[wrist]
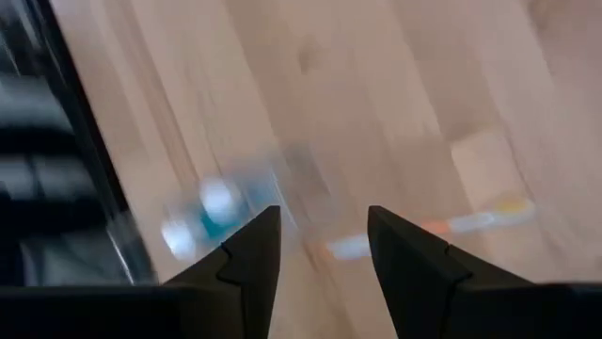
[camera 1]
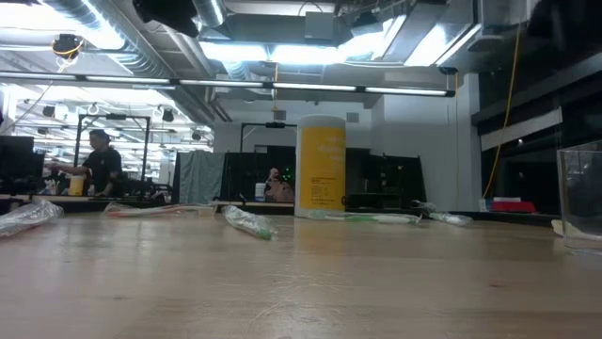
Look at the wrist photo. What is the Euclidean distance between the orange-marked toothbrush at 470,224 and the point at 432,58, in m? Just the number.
0.148
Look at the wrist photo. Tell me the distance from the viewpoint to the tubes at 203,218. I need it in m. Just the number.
0.319
